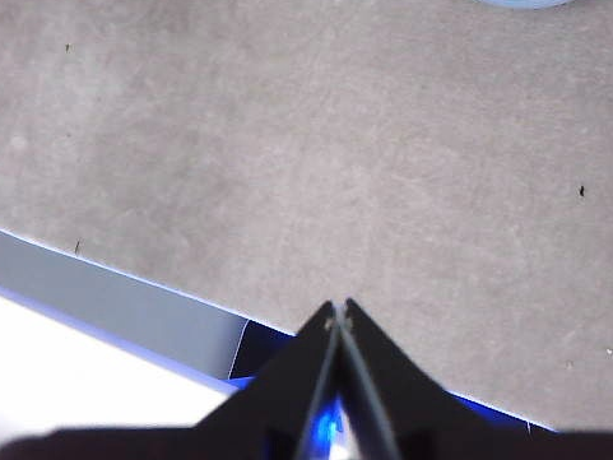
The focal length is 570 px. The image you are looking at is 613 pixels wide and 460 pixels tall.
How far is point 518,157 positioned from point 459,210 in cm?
4.6

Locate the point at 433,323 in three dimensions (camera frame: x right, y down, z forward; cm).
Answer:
(7.5, 5.5, 33.8)

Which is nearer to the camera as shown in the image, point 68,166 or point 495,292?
point 495,292

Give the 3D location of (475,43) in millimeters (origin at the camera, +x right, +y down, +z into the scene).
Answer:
(103, -113, 340)

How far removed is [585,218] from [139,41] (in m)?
0.336

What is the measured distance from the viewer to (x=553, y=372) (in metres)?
0.311

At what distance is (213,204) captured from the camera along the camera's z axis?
403mm

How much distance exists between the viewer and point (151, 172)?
425mm

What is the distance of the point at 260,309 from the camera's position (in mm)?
383

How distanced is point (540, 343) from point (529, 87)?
0.480 feet

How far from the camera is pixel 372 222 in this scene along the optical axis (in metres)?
0.357

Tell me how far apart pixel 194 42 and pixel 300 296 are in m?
0.200

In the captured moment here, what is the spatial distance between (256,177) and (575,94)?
0.672 feet

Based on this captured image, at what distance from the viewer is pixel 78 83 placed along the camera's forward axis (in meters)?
0.457

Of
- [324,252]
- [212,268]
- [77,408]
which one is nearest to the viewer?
[324,252]

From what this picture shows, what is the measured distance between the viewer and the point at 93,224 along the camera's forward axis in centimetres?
44.1

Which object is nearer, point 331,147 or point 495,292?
point 495,292

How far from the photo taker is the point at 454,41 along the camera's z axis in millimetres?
345

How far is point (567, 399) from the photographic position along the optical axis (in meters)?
0.307

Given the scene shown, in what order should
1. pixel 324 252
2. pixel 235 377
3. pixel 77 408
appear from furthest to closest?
pixel 235 377, pixel 77 408, pixel 324 252

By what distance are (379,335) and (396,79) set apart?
0.276 m

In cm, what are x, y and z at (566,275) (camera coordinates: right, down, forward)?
(14.3, 2.5, 31.2)
